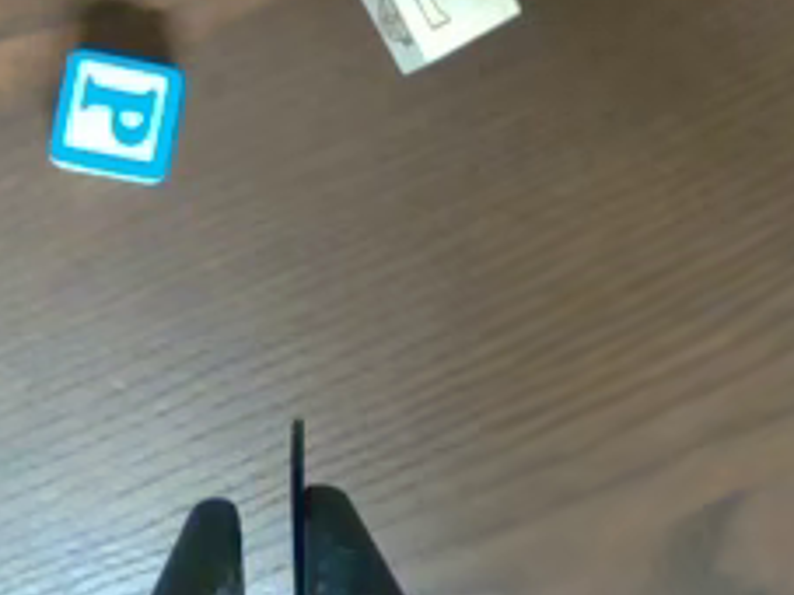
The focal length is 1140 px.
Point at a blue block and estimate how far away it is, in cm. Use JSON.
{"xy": [110, 117], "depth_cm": 29.3}
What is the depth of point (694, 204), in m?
0.34
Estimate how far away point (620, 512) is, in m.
0.34
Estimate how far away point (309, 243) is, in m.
0.33
